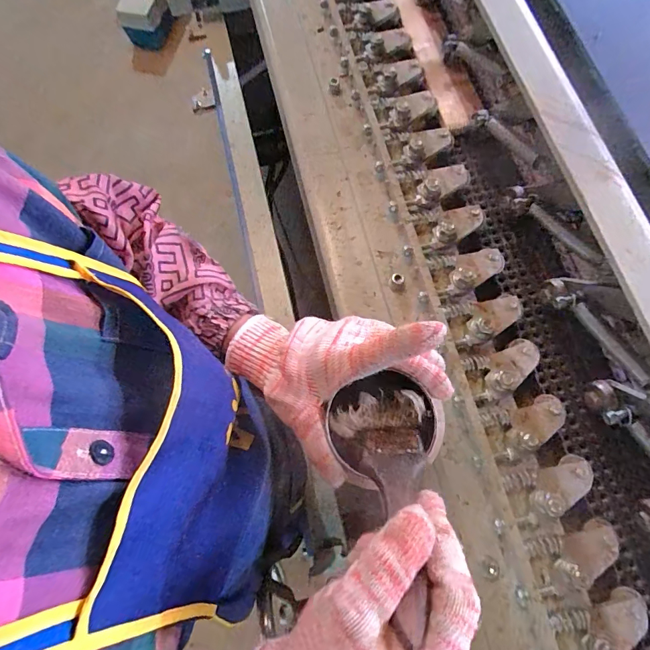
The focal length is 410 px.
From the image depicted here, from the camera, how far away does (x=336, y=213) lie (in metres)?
0.509

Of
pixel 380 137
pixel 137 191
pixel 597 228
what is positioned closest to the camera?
pixel 597 228

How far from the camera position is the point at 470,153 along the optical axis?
548mm

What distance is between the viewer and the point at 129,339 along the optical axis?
0.245 metres

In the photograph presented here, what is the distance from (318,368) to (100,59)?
1911mm

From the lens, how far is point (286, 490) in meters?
0.475

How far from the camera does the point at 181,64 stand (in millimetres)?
1465

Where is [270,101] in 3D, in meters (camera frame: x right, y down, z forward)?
(-0.155, -0.635, 1.151)

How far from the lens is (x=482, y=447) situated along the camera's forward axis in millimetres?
399

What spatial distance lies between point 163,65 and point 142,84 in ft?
0.444

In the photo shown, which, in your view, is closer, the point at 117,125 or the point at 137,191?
the point at 137,191

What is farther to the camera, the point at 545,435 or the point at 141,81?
the point at 141,81

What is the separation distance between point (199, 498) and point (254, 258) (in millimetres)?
531

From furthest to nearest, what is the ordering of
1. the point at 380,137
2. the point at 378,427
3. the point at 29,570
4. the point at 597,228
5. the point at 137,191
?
the point at 380,137 → the point at 137,191 → the point at 597,228 → the point at 378,427 → the point at 29,570

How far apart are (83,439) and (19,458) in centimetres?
3.7

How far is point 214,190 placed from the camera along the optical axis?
165.7 cm

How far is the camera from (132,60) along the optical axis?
155.6 cm

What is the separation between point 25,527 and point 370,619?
155 millimetres

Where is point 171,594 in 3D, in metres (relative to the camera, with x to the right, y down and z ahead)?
(-0.089, 0.156, 0.234)

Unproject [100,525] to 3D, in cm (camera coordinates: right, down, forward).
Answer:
(-10.9, 9.7, 19.6)

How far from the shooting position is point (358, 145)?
520 mm

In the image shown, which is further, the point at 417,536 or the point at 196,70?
the point at 196,70

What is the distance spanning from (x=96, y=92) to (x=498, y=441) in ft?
6.485
